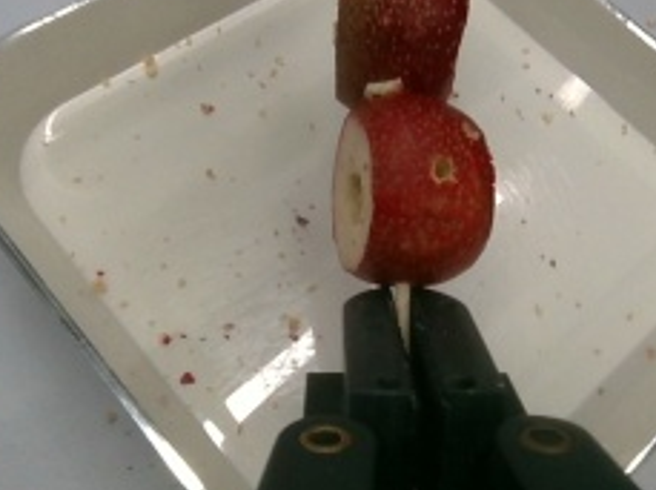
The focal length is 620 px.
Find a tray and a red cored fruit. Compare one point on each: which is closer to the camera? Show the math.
Tray: pixel (147, 113), depth ≈ 14.8 cm
Red cored fruit: pixel (413, 187), depth ≈ 9.0 cm
Depths: 9.0 < 14.8
Answer: red cored fruit
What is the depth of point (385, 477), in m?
0.077
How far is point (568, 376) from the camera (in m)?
0.135
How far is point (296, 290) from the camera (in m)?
0.135
